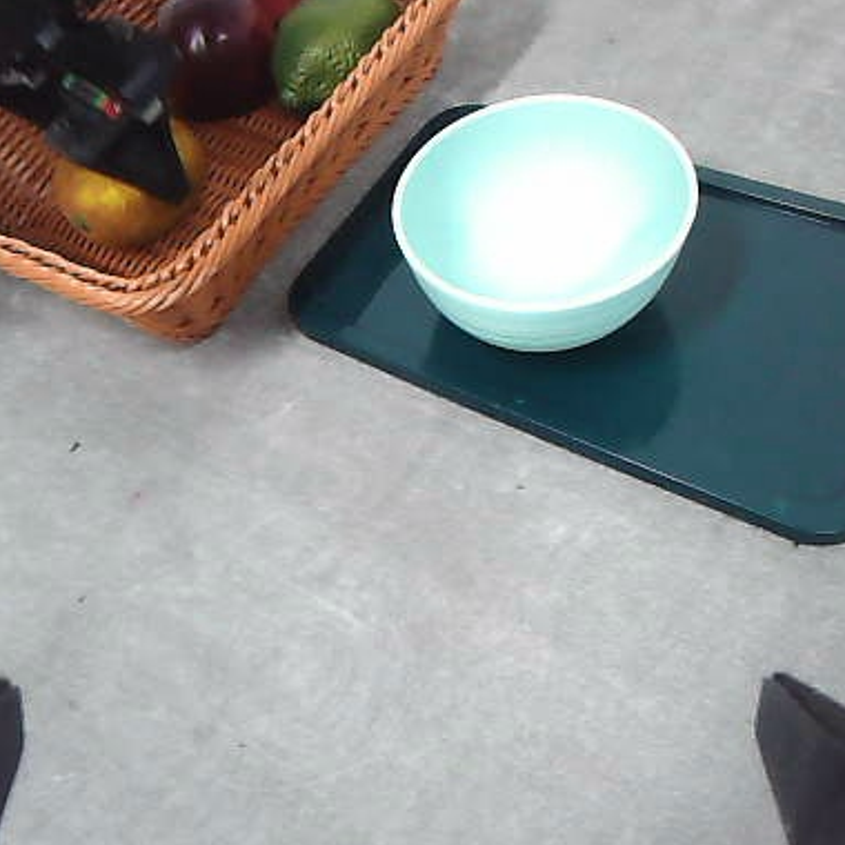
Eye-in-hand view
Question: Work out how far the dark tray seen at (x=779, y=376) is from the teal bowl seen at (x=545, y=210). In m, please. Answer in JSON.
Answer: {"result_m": 0.126}

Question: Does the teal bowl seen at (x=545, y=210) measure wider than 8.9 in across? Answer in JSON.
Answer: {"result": false}

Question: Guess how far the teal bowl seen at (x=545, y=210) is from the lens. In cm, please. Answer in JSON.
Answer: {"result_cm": 44.9}

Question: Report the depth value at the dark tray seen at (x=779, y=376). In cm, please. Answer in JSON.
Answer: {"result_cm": 40.1}

